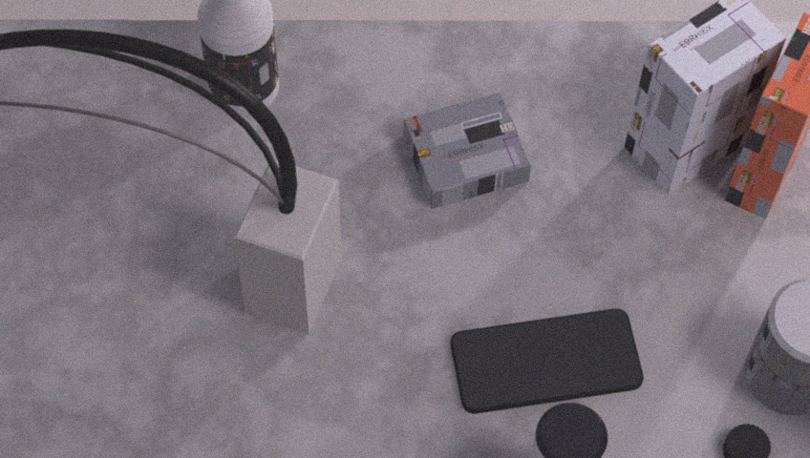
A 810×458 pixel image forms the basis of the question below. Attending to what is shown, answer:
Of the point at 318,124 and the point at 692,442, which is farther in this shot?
the point at 318,124

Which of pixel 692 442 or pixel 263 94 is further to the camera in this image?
pixel 263 94

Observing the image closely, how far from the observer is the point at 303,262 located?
1.34 metres

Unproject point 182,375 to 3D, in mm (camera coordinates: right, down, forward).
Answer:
(-183, 121, 1432)

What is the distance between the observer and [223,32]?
1.45m

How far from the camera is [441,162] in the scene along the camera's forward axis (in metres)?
1.50

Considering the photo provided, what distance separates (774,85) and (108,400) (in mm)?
592

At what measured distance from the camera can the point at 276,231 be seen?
4.401ft

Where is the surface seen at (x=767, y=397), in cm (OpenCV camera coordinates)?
(29.3, 13.6, 140.7)

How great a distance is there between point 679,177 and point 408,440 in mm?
333

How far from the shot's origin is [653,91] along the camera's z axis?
1.44m

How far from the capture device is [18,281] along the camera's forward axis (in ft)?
4.83

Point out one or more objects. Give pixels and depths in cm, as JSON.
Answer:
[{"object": "phone", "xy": [545, 361], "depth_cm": 143.3}]

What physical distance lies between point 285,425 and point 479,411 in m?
0.16

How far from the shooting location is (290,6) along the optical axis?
242.6 cm

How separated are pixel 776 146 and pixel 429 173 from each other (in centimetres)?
29.2

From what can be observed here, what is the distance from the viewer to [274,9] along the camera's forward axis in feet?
7.95
